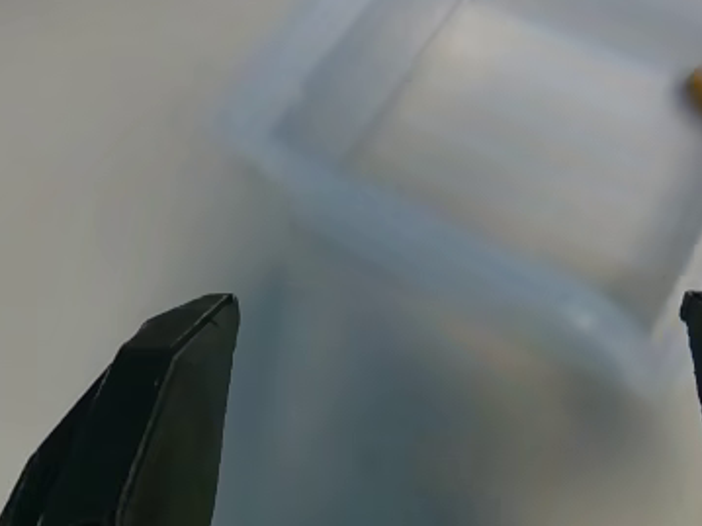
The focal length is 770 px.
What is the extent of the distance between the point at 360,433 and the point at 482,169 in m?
0.08

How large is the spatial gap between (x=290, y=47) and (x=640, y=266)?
5.07 inches

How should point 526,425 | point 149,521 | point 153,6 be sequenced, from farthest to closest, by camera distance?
point 153,6, point 526,425, point 149,521

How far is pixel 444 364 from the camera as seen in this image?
0.19 m

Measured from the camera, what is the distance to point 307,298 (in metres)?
0.20

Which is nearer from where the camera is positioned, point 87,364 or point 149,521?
point 149,521

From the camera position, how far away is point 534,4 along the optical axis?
0.755ft

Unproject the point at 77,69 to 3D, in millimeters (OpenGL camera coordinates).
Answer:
(-91, 64, -264)

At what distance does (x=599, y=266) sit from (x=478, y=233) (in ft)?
0.11

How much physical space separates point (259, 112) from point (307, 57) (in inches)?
0.95

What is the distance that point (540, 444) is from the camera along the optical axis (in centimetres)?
17.5

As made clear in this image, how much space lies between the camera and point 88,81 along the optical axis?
260 mm

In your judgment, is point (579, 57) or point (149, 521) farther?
point (579, 57)

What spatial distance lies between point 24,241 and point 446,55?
0.14 metres

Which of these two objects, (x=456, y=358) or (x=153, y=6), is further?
(x=153, y=6)

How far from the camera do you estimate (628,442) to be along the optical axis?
17.0 centimetres

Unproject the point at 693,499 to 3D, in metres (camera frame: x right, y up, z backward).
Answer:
(0.074, -0.051, -0.162)

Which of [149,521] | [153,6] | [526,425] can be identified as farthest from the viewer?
[153,6]

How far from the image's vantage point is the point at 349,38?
243 millimetres

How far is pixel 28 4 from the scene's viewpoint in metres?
0.28

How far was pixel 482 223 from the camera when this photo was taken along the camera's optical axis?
7.94 inches

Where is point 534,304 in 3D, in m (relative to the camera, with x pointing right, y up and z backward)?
(0.046, -0.010, -0.190)
